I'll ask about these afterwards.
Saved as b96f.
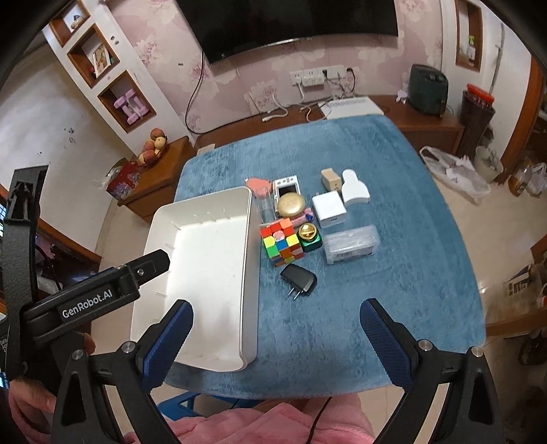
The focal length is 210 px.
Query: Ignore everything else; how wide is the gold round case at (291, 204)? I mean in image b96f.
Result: About 53 mm.
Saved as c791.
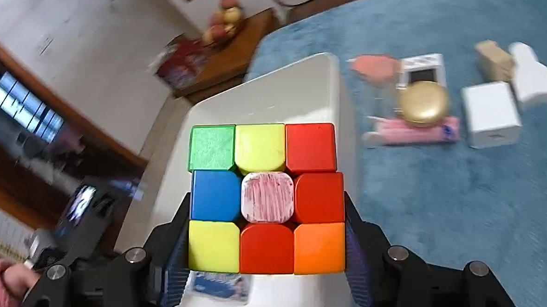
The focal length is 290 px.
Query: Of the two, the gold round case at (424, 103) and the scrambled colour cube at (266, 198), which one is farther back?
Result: The gold round case.
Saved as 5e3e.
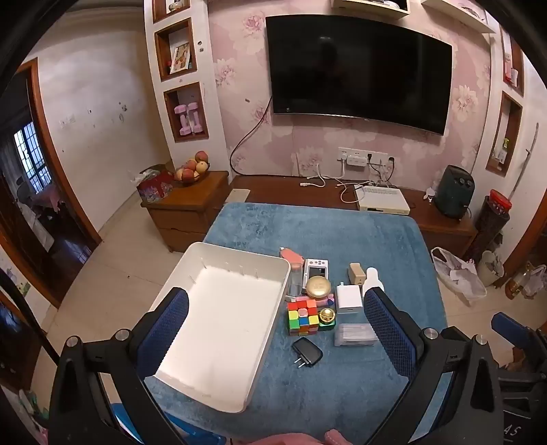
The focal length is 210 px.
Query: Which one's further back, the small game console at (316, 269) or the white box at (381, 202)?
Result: The white box.
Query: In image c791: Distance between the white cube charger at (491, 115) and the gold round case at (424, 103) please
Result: About 70 mm.
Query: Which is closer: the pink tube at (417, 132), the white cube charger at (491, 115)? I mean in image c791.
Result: The white cube charger.
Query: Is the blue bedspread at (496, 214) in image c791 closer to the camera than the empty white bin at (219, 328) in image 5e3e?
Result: Yes.
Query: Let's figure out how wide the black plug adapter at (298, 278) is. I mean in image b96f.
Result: About 45 mm.
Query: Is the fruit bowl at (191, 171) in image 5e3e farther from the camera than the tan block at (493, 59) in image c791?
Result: Yes.
